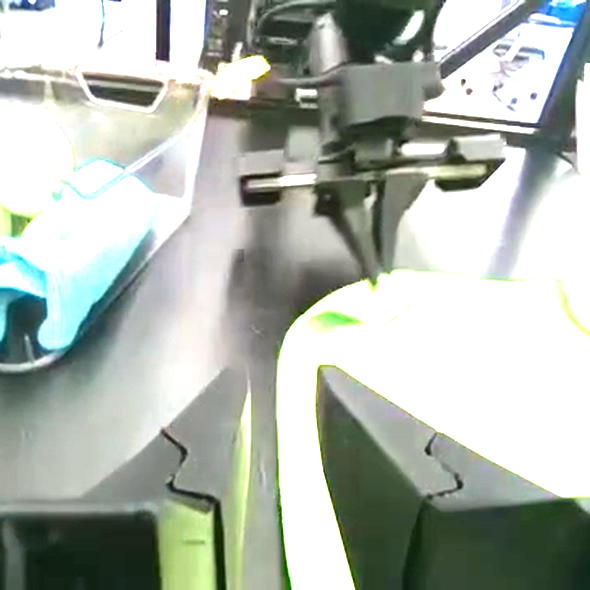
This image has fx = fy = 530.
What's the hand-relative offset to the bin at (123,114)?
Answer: Left 0.10 m / up 0.05 m / forward 0.37 m.
